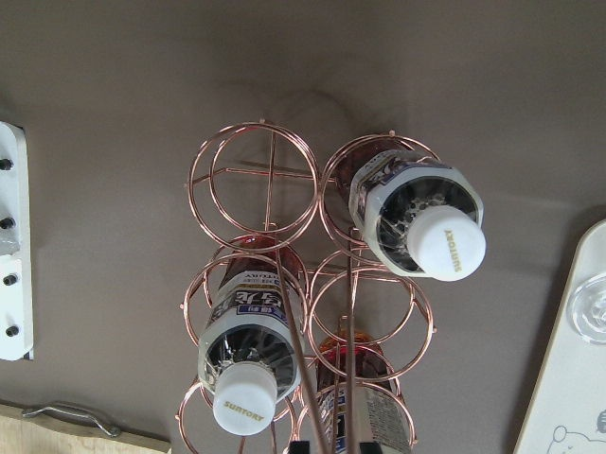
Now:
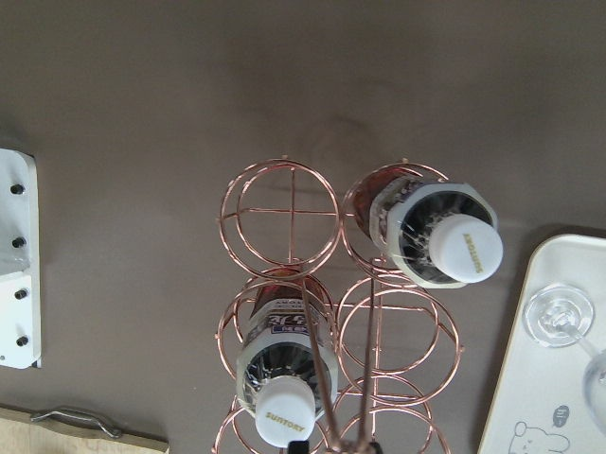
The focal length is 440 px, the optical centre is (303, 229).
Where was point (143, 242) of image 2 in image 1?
[142, 223]
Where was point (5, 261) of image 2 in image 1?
out of view
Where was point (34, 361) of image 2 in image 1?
[26, 353]
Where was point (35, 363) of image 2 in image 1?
[27, 355]
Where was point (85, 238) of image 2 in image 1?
[79, 219]
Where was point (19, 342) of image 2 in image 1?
[9, 332]
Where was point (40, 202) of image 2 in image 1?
[30, 179]
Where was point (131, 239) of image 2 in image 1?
[129, 220]
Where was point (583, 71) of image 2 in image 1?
out of view
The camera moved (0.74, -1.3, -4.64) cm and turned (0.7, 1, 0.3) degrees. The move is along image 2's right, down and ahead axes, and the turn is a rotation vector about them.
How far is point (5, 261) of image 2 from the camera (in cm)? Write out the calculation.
Same point in image 1: out of view, so can't triangulate
Depth by eye ≈ 46.0 cm
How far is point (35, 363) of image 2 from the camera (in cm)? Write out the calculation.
Same point in image 1: (27, 355)
Lens distortion: small
Corrected for the turn = (27, 355) rotated by (-0.7, -1, -0.3) degrees = (16, 364)
Disparity in x = 16 - 35 = -19 px
Pixels from centre = 16 - 303 = -287 px
Depth = (focal length * move right - pixels from centre * move ahead) / disparity = (440 * 0.74 - (-287) * (-4.64)) / (-19) = (325.6 - 1331.68) / (-19) = -1006.08 / (-19) = 53.0 cm
